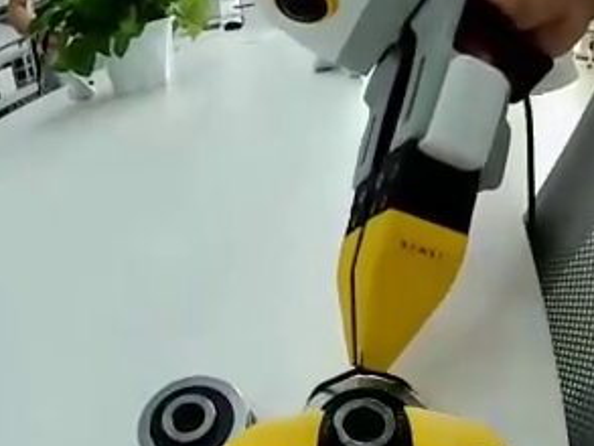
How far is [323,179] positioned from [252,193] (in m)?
0.054

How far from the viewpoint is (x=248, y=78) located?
70.0 cm

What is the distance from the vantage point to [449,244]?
11.6 centimetres

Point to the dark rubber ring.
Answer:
(341, 390)

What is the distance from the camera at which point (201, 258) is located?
252 mm

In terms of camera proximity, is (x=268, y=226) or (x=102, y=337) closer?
(x=102, y=337)

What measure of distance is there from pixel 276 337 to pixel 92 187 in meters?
0.283

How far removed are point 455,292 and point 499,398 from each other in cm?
6.4

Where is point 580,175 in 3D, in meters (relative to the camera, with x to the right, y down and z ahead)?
(0.160, -0.027, 0.203)

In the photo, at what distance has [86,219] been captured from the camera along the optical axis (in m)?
0.322

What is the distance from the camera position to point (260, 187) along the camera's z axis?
320 mm

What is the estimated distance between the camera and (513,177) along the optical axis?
28.1cm

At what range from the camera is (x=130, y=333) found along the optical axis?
0.663 feet

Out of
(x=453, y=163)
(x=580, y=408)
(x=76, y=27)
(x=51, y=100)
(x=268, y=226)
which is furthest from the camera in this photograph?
(x=51, y=100)

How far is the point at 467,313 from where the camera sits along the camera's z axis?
7.07 inches

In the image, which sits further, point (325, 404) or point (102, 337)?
point (102, 337)

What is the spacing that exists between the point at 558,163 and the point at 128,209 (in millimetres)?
311

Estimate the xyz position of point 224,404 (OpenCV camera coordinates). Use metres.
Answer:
(-0.027, 0.062, 0.138)
